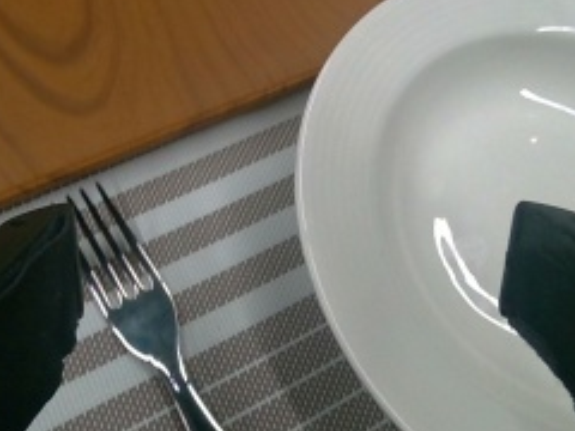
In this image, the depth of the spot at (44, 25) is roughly 0.212 meters.
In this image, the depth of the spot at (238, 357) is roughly 0.185 meters.
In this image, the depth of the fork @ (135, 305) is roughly 0.183 meters.
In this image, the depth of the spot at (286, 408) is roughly 0.182 meters.
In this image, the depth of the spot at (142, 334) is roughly 0.181 meters.
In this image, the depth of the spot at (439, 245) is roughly 0.204 meters.
